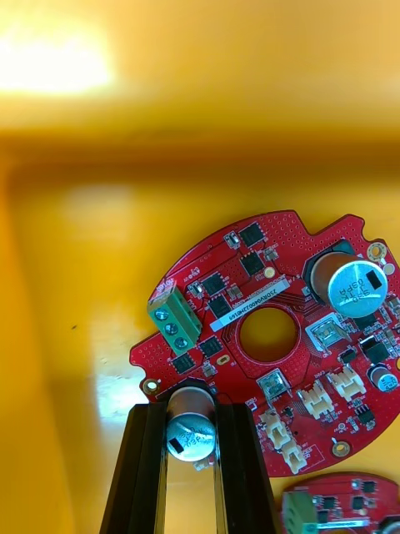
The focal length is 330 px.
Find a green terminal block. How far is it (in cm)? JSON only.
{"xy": [174, 310], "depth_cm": 10.4}
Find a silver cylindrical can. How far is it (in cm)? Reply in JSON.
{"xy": [192, 435], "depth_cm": 9.6}
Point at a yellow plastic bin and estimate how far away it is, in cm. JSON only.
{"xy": [92, 274], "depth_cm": 10.9}
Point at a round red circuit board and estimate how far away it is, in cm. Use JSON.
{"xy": [241, 279], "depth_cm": 11.0}
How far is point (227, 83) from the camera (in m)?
0.094
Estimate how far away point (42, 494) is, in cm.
11.9
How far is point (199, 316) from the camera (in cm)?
11.2
